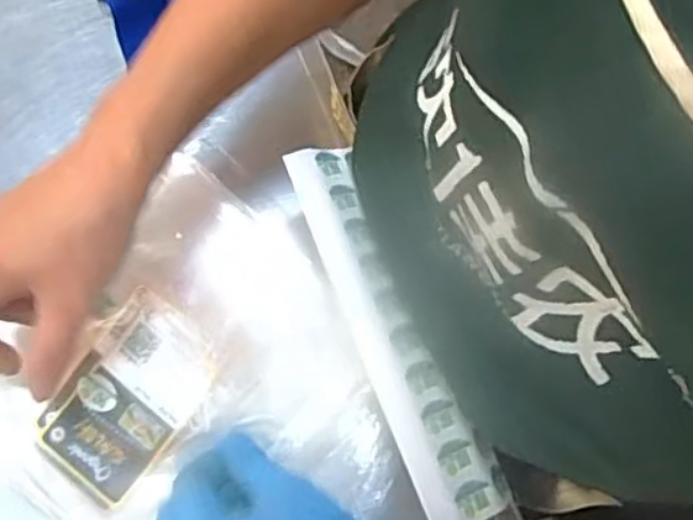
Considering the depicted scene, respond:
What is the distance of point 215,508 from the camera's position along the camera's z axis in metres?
0.388

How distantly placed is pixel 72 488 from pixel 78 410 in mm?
41

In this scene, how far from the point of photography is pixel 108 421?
0.440 metres

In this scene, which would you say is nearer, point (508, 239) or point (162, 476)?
point (508, 239)

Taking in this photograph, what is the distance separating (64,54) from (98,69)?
0.026 metres

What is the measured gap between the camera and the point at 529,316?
32.1cm

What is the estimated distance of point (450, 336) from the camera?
1.382ft

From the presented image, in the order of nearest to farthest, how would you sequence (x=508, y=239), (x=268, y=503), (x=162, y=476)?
(x=508, y=239), (x=268, y=503), (x=162, y=476)

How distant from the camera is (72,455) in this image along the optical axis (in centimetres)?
43.7

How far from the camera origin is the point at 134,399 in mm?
443

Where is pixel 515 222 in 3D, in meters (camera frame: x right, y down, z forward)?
(0.060, -0.014, 0.290)

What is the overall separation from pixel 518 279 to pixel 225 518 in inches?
7.19

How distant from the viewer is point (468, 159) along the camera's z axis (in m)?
0.300

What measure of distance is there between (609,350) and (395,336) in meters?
0.135

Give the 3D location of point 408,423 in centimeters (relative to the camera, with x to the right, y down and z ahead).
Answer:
(3.0, 8.2, 41.6)

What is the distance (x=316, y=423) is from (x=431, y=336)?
0.274 ft

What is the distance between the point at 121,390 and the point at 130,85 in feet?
0.597

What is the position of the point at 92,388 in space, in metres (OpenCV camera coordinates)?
(-0.143, 0.071, 0.442)

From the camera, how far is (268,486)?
15.47 inches

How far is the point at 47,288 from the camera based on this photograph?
353mm

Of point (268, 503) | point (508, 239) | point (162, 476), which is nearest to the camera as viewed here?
point (508, 239)

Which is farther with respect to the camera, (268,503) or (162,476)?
(162,476)
